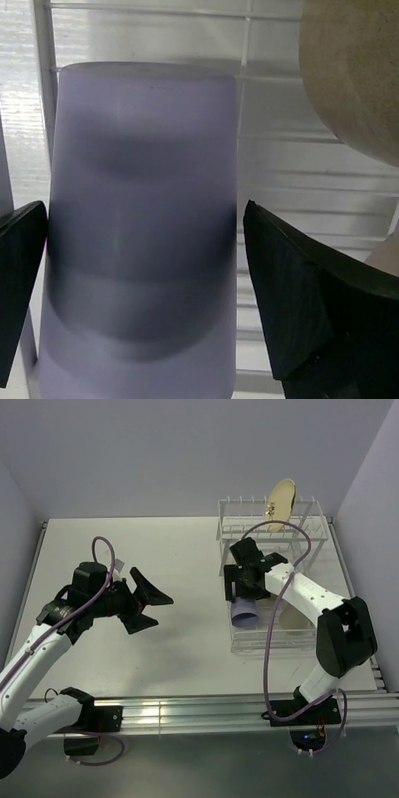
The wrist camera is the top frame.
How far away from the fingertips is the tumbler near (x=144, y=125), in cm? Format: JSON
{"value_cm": 5.0}
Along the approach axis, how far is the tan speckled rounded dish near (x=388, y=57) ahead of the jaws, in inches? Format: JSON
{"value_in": 0.8}
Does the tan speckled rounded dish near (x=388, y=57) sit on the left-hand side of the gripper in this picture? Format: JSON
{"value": false}
